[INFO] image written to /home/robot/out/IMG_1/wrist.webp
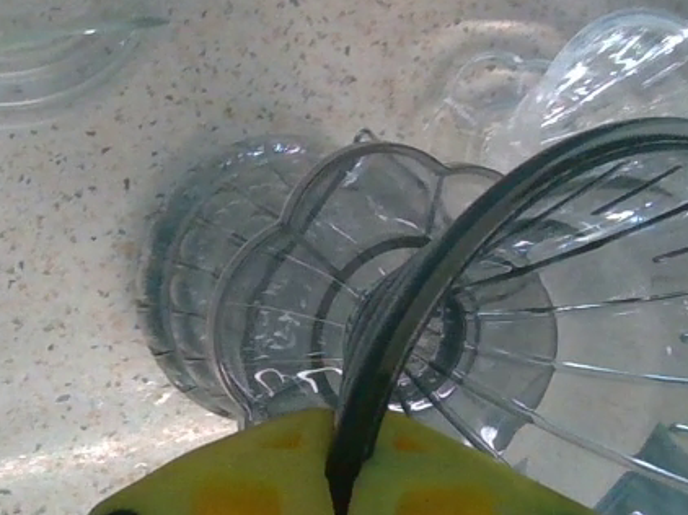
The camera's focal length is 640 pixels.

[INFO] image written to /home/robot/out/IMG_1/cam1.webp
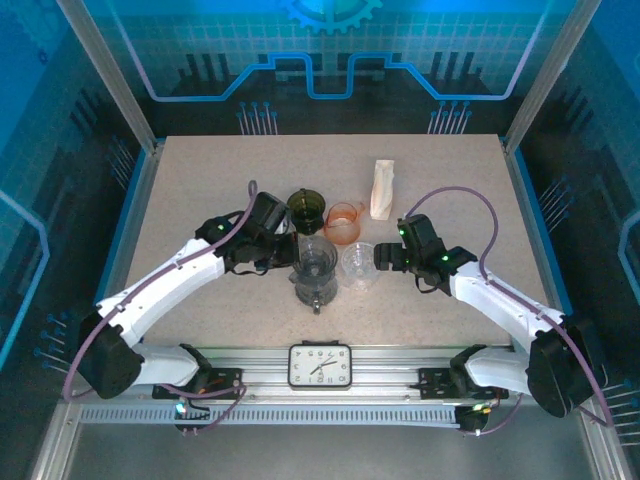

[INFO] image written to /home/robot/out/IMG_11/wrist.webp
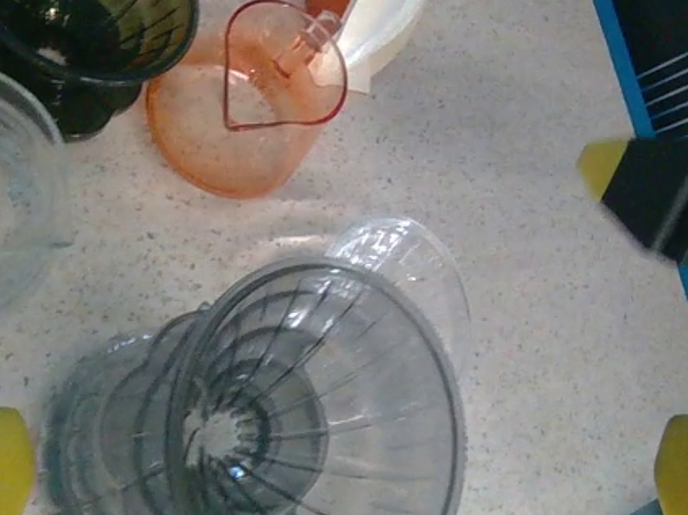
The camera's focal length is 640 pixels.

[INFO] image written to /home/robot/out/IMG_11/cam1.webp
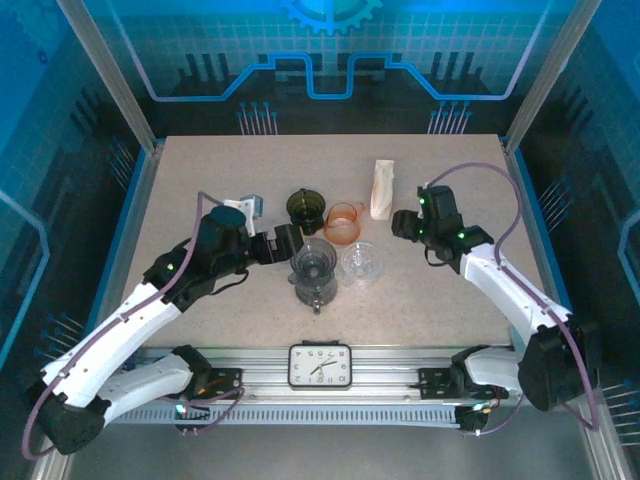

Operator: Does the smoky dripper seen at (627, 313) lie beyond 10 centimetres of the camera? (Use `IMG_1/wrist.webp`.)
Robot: Yep
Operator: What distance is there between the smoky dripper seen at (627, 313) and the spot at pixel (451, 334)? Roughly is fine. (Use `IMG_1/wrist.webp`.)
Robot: 5 centimetres
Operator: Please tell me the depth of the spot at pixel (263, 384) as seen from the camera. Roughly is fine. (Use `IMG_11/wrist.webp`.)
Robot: 24 centimetres
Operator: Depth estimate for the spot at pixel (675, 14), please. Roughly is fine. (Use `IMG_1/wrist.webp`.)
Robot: 33 centimetres
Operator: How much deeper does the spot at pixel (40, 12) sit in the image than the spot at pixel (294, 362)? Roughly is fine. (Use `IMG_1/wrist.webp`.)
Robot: 5 centimetres
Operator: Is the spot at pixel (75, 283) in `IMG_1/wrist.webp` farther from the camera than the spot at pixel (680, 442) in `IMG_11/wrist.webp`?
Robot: Yep
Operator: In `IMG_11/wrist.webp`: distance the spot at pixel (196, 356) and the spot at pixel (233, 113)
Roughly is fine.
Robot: 26 centimetres
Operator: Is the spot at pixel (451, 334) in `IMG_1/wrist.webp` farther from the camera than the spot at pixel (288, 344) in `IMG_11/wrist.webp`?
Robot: Nope
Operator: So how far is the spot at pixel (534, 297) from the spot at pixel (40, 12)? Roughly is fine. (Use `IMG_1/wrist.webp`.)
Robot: 19 centimetres
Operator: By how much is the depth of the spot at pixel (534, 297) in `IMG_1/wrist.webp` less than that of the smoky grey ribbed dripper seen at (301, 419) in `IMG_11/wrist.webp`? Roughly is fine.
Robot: 8 centimetres
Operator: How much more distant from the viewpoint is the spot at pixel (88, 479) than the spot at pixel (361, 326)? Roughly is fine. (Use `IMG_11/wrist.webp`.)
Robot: 4 centimetres
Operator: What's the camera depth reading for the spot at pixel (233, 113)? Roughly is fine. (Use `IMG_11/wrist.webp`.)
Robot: 40 centimetres
